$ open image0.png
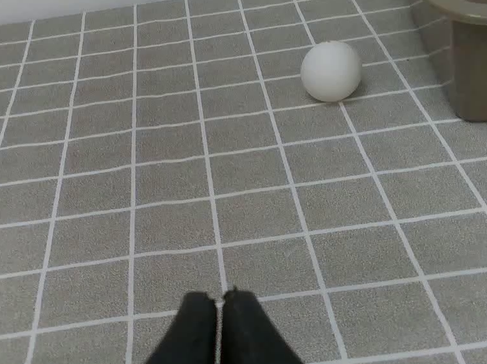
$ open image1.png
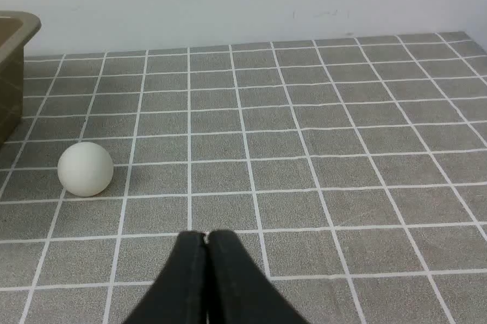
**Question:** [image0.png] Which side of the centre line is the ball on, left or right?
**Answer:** right

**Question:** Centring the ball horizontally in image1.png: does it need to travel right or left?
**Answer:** right

